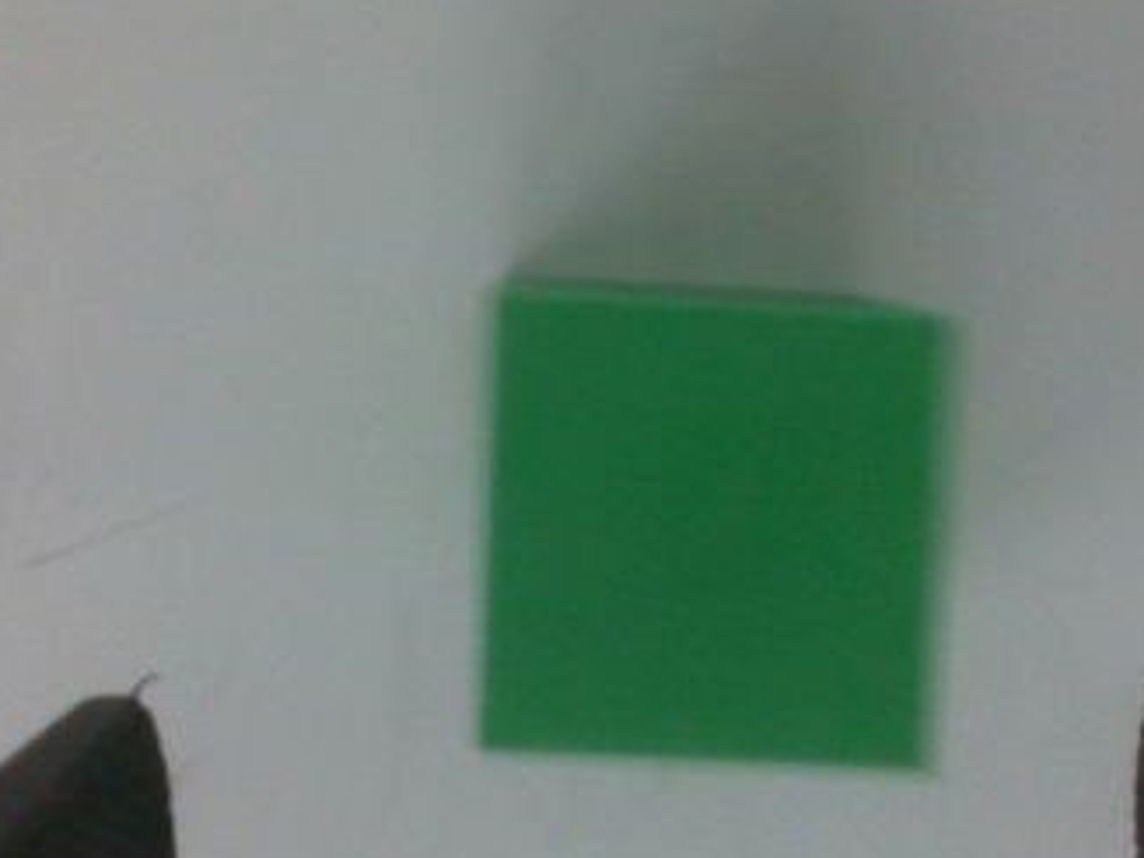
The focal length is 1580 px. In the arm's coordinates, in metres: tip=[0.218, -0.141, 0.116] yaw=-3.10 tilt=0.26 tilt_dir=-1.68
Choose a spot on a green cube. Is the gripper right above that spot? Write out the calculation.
Green cube: at (711, 520)
Going straight down, the gripper lands at: (639, 620)
Error right in the picture ≈ 0.008 m
Error up in the picture ≈ 0.011 m
Picture right, in the arm's axes = (cos(yaw), sin(yaw)) = (cos(-3.10), sin(-3.10)) = (-0.999, -0.042)
Picture up, in the arm's axes = (-sin(yaw), cos(yaw)) = (0.042, -0.999)
Move = error right · picture right + error up · picture up = 0.008 · (-0.999, -0.042) + 0.011 · (0.042, -0.999) = (-0.008, -0.011) m
Goal = tip + move = (0.218, -0.141) + (-0.008, -0.011) = (0.210, -0.152) m
Length of the move = √((-0.008)² + (-0.011)²) = 0.014 m
Lined up (within 0.02 m)? 0.014 < 0.02, so yes
